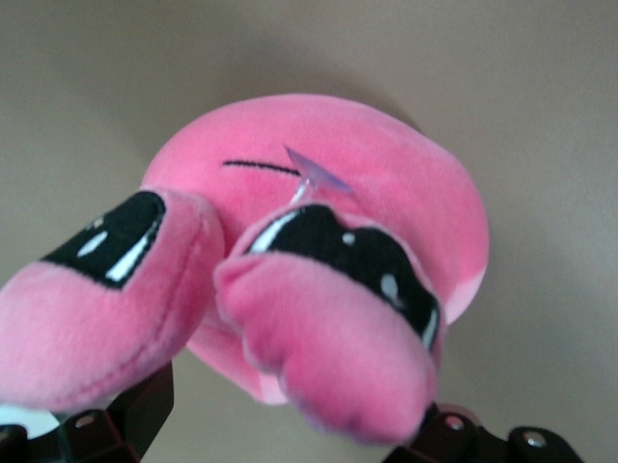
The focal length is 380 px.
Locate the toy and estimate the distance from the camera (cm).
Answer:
[386,184], 13.2 cm

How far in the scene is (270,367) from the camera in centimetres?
7.7

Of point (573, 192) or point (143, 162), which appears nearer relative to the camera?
point (573, 192)

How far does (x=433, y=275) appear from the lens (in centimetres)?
14.2

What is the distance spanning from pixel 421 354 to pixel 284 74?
21.0 cm

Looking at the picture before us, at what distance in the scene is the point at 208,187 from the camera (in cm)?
12.4

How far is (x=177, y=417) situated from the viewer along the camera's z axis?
41.6 cm

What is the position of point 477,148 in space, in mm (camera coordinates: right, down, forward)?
(101, -52, 226)

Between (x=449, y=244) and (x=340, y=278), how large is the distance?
3.35 inches

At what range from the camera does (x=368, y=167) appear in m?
0.13

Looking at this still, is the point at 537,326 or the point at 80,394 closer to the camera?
the point at 80,394

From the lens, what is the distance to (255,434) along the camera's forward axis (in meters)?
0.39

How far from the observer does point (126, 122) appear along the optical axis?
0.936 ft

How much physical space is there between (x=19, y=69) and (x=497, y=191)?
0.37 meters

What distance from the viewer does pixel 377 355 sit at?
0.239 ft

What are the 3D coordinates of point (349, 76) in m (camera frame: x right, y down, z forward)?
(0.023, -0.096, 0.229)

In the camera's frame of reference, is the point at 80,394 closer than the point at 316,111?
Yes

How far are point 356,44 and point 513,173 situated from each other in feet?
0.40
